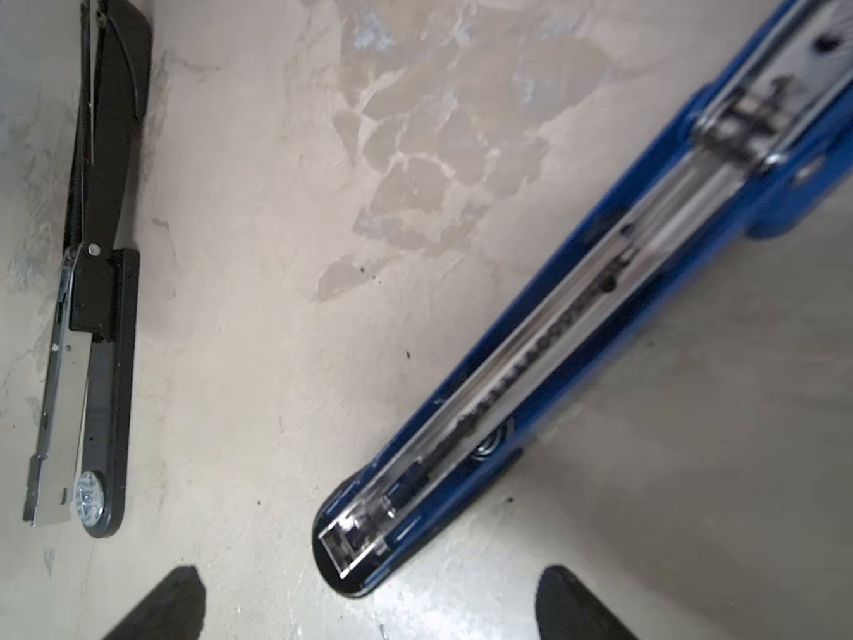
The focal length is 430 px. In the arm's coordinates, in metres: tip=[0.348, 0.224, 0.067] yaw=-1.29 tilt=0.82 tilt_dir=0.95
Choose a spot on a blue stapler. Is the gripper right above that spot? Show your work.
Blue stapler: at (544, 372)
Spot straight below the gripper: (450, 543)
Error right in the picture ≈ 0.035 m
Error up in the picture ≈ 0.047 m
Picture right, in the arm's axes = (cos(yaw), sin(yaw)) = (cos(-1.29), sin(-1.29)) = (0.277, -0.961)
Picture up, in the arm's axes = (-sin(yaw), cos(yaw)) = (0.961, 0.277)
Move = error right × picture right + error up × picture up = 0.035 × (0.277, -0.961) + 0.047 × (0.961, 0.277) = (0.055, -0.021) m
Goal = tip + move = (0.348, 0.224) + (0.055, -0.021) = (0.403, 0.203) m
Distance to move = √(0.055² + (-0.021)²) = 0.059 m
Lined up (within 0.02 m)? 0.059 ≥ 0.02, so no
